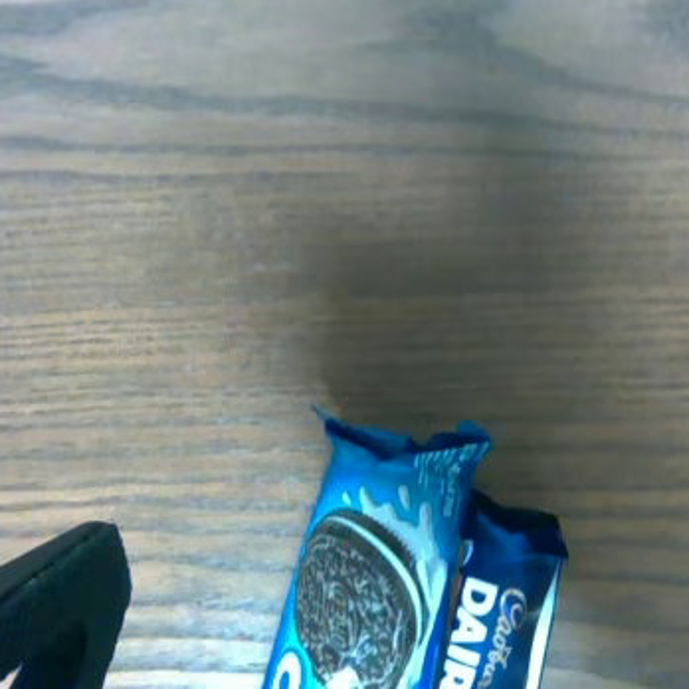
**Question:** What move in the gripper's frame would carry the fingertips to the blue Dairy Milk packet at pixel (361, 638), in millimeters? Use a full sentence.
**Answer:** The gripper should go 14 mm to the left, 72 mm down and 43 mm forward.

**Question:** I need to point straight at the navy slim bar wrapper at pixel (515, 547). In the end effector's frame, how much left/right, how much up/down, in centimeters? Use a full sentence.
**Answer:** The gripper should go 3.0 cm to the right and 6.8 cm down.

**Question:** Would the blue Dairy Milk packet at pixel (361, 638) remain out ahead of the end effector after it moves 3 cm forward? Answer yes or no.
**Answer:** Yes.

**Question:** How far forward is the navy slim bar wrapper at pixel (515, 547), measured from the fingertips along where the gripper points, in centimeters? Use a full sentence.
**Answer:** The along-axis distance from the fingertips to the navy slim bar wrapper at pixel (515, 547) works out to 7.2 cm.

